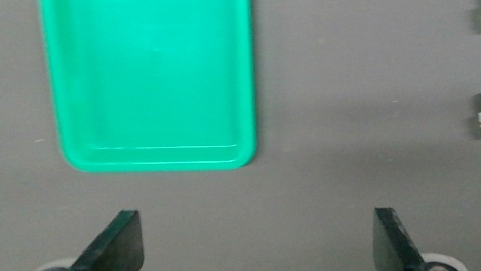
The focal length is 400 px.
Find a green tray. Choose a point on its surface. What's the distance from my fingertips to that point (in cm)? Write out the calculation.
Where the fingertips would meet: at (259, 235), depth ≈ 16.4 cm
Green tray: at (145, 6), depth ≈ 52.6 cm
Forward = object depth - fingertip depth = 52.6 - 16.4 = 36.2 cm
Right of the fingertips ≈ -17.4 cm
Down from the fingertips ≈ -16.7 cm
Total distance = √(forward² + right² + down²) = √(36.2² + (-17.4)² + (-16.7)²) = 43.5 cm
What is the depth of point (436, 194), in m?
0.58
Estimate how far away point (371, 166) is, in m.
0.57
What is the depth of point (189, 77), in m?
0.55
